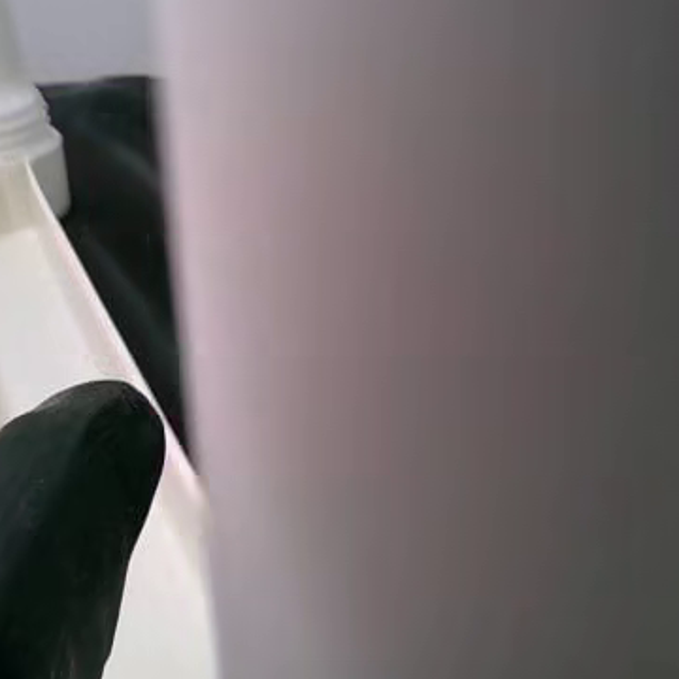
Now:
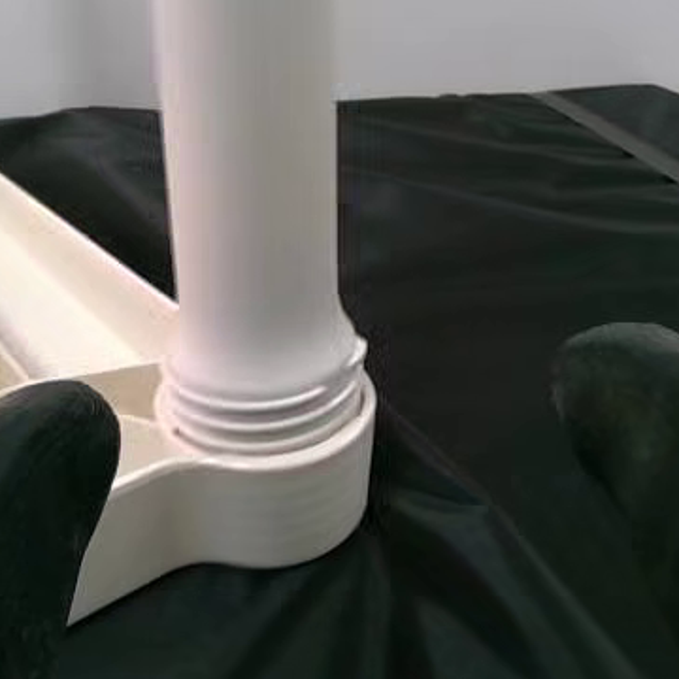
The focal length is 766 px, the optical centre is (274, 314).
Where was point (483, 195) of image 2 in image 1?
hidden
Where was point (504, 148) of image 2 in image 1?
hidden
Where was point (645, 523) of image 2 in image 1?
on the gripper
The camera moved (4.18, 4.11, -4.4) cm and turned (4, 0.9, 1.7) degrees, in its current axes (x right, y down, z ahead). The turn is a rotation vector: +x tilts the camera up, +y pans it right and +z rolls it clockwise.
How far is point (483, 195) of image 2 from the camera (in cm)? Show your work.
Match in image 1: hidden, so can't triangulate
Depth by eye ≈ 37.6 cm
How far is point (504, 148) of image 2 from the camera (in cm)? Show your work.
Match in image 1: hidden, so can't triangulate
Depth by eye ≈ 45.1 cm
